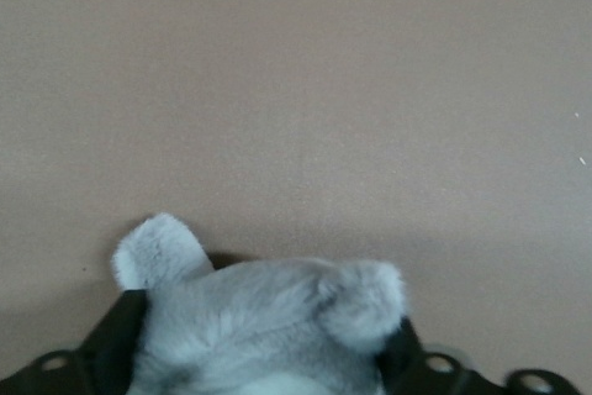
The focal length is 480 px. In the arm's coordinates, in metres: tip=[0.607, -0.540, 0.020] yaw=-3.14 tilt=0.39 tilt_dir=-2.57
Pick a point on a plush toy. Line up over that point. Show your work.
Plush toy: at (260, 347)
Where the gripper would land: (261, 326)
Error right in the image ≈ -0.008 m
Error up in the image ≈ 0.002 m
Image right, in the arm's axes = (cos(yaw), sin(yaw)) = (cos(-3.14), sin(-3.14)) = (-1.000, -0.002)
Image up, in the arm's axes = (-sin(yaw), cos(yaw)) = (0.002, -1.000)
Move = error right * image right + error up * image up = -0.008 * (-1.000, -0.002) + 0.002 * (0.002, -1.000) = (0.008, -0.002) m
Target = tip + move = (0.607, -0.540) + (0.008, -0.002) = (0.615, -0.542) m
Distance to move = sqrt(0.008^2 + (-0.002)^2) = 0.008 m
Lined up already (within 0.02 m)? 0.008 < 0.02, so yes
